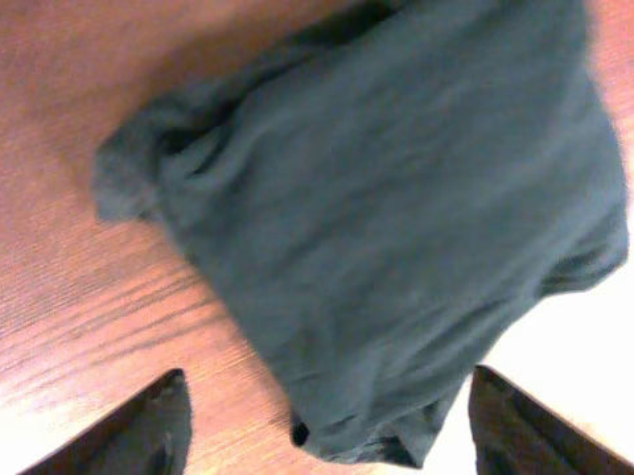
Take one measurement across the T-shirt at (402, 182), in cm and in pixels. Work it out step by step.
Physical span ≈ 20.5 cm
Opposite edges: (238, 324), (588, 24)
Apparent span = √((588 − 238)² + (324 − 24)²) = 461 px
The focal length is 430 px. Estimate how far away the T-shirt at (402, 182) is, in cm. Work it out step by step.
Depth = focal length × physical span ÷ apparent span = 430 × 20.5 ÷ 461 = 19.1 cm
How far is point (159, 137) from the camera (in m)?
0.17
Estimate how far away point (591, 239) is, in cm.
21.7
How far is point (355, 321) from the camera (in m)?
0.19
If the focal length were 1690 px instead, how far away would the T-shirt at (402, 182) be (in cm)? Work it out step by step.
Depth = focal length × physical span ÷ apparent span = 1690 × 20.5 ÷ 461 = 75.2 cm
